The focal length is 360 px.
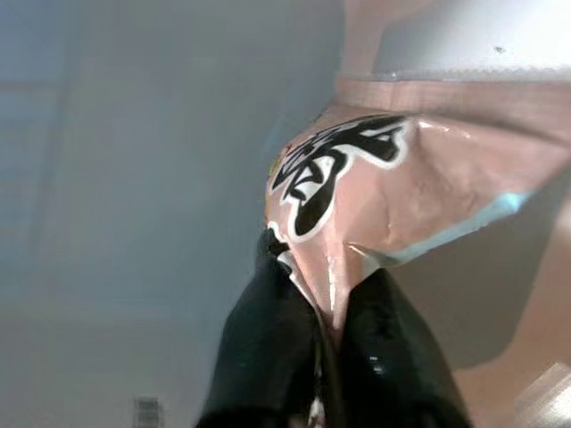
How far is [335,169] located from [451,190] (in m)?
0.022

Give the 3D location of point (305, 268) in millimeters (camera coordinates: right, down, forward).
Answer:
(4, 11, 68)

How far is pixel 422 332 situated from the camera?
60 millimetres

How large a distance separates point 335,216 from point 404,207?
1.3cm

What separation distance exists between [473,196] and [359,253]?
2.3 centimetres

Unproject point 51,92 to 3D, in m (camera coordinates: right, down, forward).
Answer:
(-0.122, -0.062, 0.187)

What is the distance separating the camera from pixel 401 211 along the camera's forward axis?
0.067 meters

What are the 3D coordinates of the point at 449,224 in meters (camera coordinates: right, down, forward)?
(0.030, 0.002, 0.066)

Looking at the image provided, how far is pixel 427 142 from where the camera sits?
0.228 feet

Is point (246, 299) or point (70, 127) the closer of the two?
point (246, 299)

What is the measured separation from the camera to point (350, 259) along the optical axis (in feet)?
0.214

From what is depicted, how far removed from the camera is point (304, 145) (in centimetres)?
9.7

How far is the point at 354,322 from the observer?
0.202ft

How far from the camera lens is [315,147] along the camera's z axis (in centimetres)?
8.8

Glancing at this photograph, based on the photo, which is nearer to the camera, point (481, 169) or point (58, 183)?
point (481, 169)

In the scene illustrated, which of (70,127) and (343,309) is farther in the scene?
(70,127)

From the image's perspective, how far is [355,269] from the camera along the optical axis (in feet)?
0.214

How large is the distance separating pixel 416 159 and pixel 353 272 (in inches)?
0.96

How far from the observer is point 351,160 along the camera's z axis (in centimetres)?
7.2

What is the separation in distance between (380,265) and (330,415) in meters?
0.028
